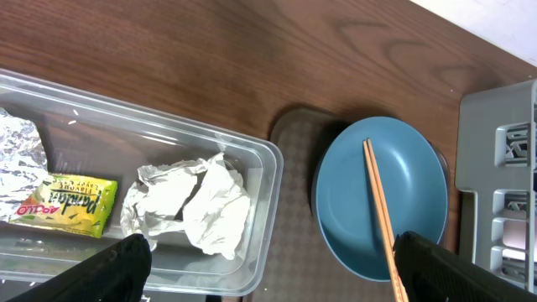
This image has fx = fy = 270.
Along the line the hand is pointing, how far ahead of the fingertips does the foil lie? 5.9 inches.
How far do I shift left or right to line up with the foil? Left by 9.0 inches.
